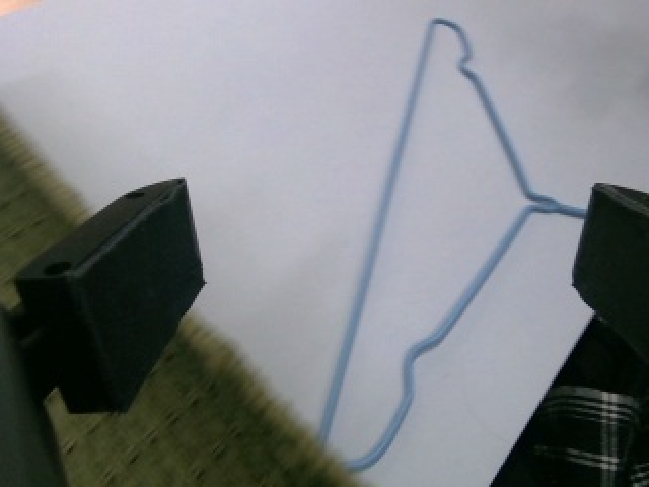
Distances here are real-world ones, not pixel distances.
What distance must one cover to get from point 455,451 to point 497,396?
0.038 meters

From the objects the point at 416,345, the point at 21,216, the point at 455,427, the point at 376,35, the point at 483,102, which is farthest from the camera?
the point at 376,35

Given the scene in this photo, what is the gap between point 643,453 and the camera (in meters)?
0.250

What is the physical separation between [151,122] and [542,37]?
0.364m

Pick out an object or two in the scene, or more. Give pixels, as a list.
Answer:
- hanger [495,130]

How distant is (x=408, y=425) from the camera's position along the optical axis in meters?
0.222

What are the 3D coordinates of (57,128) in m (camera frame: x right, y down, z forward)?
(-0.184, -0.080, 0.321)

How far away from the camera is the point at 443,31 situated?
40.6 centimetres

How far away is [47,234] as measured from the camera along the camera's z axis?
271mm

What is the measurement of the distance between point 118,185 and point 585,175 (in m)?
0.331

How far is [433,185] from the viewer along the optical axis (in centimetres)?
30.6

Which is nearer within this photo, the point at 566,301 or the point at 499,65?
the point at 566,301

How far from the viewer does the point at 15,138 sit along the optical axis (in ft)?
1.029

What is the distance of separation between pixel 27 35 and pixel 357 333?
36.0 cm

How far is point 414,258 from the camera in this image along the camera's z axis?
0.899ft

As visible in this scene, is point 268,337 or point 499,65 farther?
point 499,65

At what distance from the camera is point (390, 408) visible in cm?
22.6

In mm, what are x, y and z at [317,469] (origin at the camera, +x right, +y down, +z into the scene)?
(-3, 108, 210)
